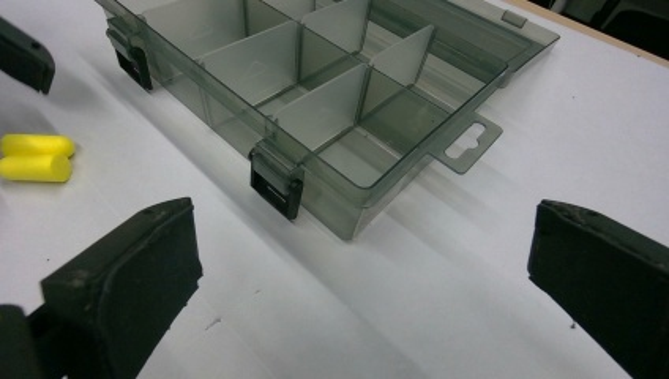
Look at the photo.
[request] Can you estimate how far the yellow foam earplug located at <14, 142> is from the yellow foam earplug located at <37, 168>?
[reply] approximately 1.8 cm
